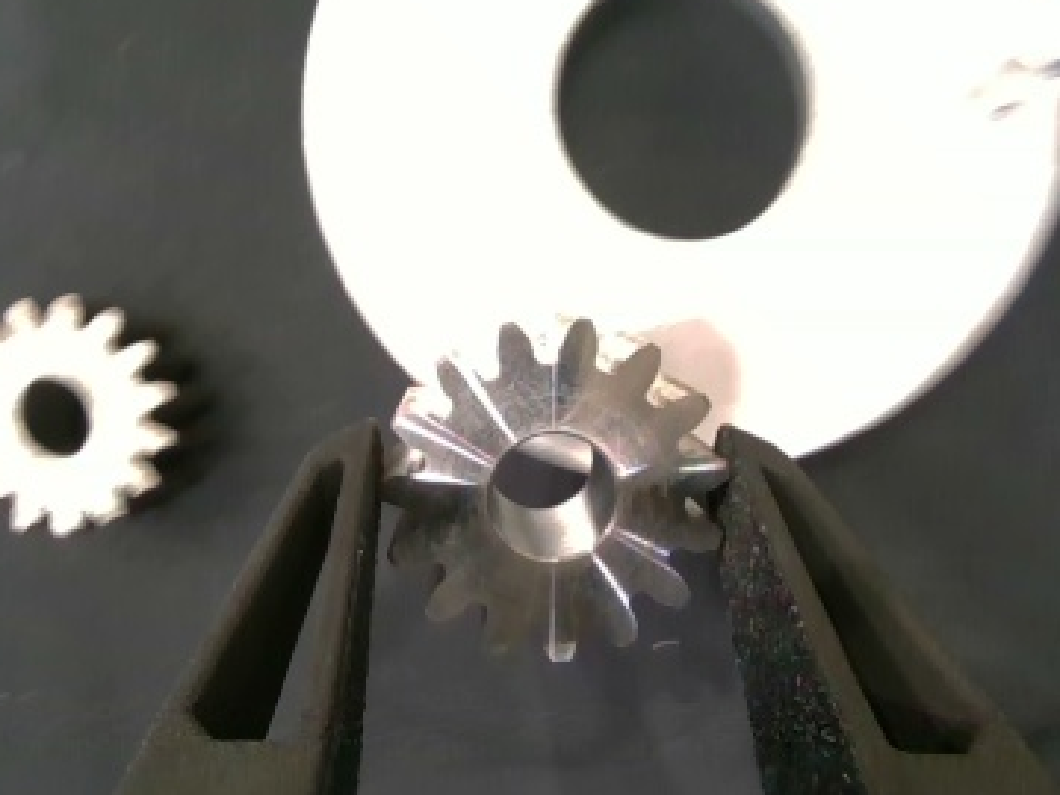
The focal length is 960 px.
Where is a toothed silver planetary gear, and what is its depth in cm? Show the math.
Pixel: (45, 353)
Opposite edges: (4, 313), (108, 522)
Span in the image = sqrt((108 - 4)**2 + (522 - 313)**2) = 233 px
True span ~ 4.1 cm
Distance from the camera = focal length * true span / span in the image = 960 * 4.1 / 233 = 16.9 cm
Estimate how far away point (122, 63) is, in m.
0.19
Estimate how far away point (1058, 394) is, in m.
0.18
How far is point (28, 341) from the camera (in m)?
0.17
